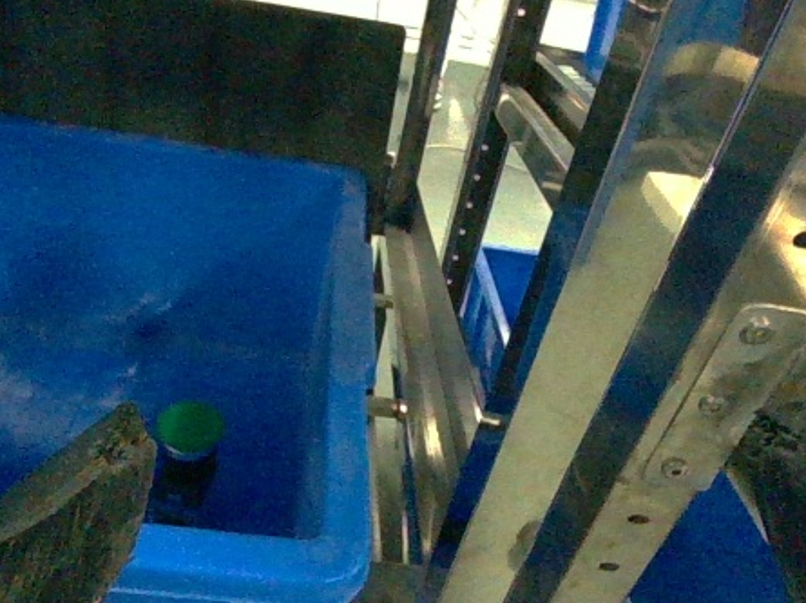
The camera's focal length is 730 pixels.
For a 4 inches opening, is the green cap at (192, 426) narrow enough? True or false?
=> True.
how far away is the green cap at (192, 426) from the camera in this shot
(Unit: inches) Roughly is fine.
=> Close to 16 inches.
